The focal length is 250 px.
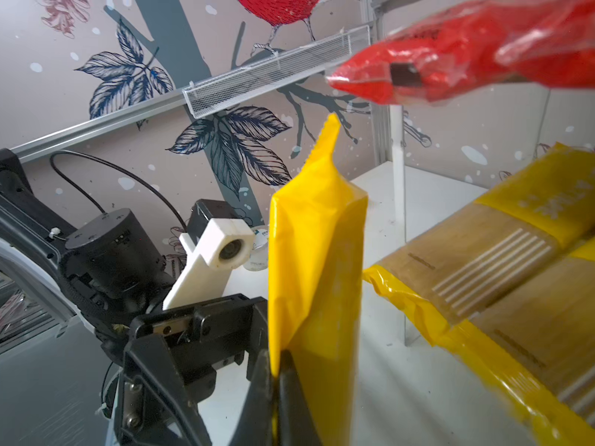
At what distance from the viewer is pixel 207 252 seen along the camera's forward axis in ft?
0.581

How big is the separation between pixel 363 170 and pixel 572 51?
2.704ft

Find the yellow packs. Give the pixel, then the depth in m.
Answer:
(499, 270), 0.222 m

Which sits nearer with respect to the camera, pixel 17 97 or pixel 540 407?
pixel 540 407

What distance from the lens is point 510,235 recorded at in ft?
0.799

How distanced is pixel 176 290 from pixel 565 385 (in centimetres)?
25.5

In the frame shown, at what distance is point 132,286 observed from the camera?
219mm

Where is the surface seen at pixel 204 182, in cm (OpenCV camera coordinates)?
(-25.4, -10.3, 65.6)

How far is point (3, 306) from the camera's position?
2.376 ft

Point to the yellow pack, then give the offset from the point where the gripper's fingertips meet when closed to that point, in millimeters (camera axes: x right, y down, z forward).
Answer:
(318, 251), offset (16, -40, -8)

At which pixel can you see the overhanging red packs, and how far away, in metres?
(461, 58), 0.101 metres

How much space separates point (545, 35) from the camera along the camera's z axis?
85 mm

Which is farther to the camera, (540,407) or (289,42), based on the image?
(289,42)

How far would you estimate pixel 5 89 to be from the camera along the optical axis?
0.420 meters

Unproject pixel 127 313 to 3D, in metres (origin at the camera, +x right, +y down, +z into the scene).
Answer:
(-0.165, 0.082, 0.230)

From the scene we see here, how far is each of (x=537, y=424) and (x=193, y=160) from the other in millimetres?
670

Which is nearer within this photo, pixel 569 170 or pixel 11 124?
pixel 569 170

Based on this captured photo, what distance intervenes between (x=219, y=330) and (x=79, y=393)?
448 millimetres

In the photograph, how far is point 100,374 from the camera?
0.442 m

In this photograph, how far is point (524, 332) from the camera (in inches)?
7.05
